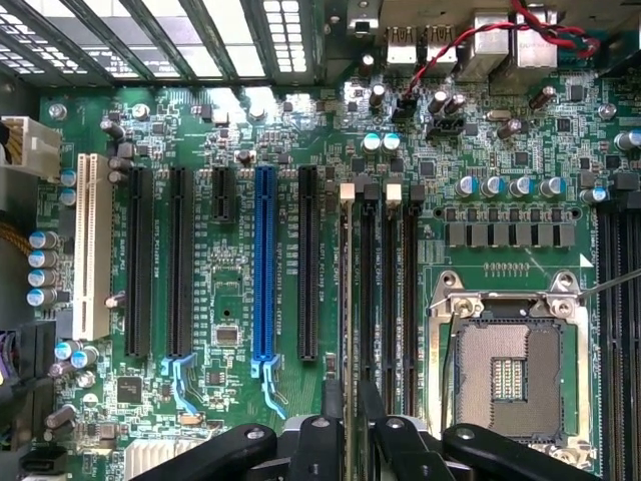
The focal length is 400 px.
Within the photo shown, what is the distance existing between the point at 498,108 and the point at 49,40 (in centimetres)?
20.0

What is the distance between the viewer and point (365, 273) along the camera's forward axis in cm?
18.9

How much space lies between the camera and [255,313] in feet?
0.60

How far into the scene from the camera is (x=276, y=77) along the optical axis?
0.619ft

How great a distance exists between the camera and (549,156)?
0.19 meters

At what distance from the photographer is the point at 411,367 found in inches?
7.35

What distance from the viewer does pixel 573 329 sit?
187 millimetres

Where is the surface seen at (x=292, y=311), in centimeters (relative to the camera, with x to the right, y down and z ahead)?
(-1.3, 3.2, 19.1)

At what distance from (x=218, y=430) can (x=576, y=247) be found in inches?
7.64

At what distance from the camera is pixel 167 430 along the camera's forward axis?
7.45 inches

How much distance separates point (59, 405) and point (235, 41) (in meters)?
0.19

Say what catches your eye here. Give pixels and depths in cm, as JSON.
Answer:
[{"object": "CPU socket", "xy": [511, 371], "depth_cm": 18.7}, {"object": "ram", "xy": [346, 291], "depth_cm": 18.9}]

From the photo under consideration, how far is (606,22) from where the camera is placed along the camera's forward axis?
173 mm

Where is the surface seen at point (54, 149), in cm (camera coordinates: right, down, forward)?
(-12.7, -4.6, 18.7)
